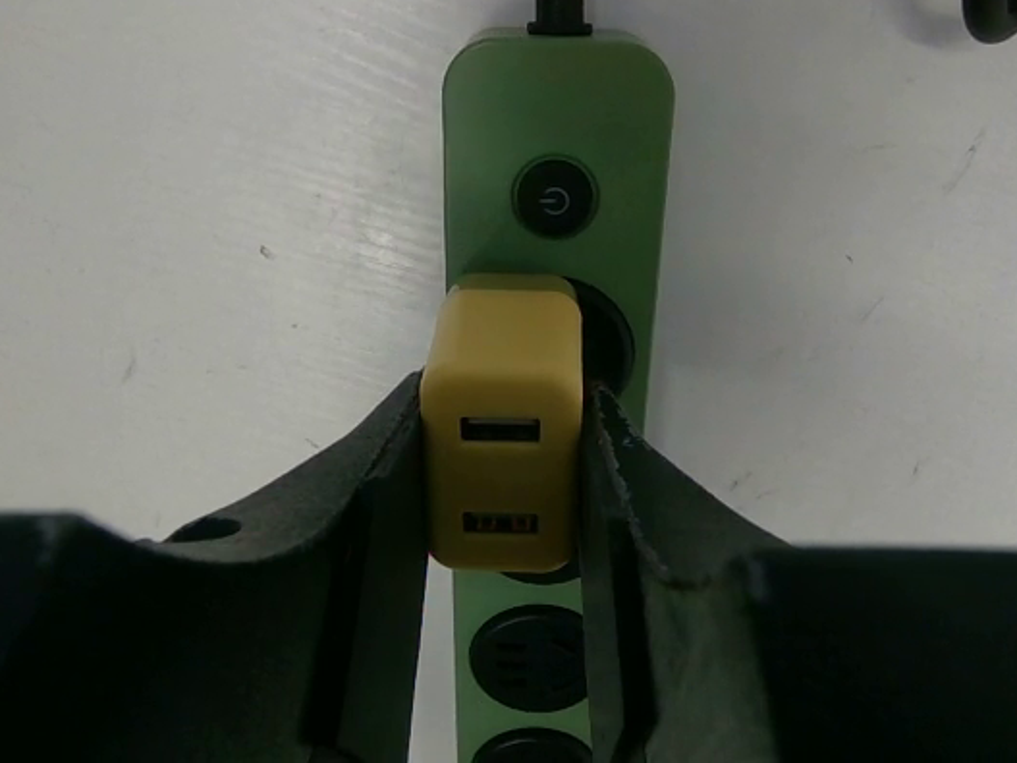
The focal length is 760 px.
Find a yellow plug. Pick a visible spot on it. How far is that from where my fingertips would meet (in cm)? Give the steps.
Where the fingertips would meet: pixel (511, 394), depth ≈ 14.9 cm
Yellow plug: pixel (502, 375), depth ≈ 12.3 cm
Ahead = object depth - fingertip depth = 12.3 - 14.9 = -2.6 cm
Right of the fingertips ≈ 0.0 cm
Down from the fingertips ≈ -0.6 cm
Total distance = sqrt(ahead^2 + right^2 + down^2) = sqrt((-2.6)^2 + 0.0^2 + (-0.6)^2) = 2.7 cm
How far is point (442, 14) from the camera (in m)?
0.165
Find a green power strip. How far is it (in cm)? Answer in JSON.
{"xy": [558, 124], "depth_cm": 14.6}
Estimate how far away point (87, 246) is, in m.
0.186
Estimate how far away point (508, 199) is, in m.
0.151
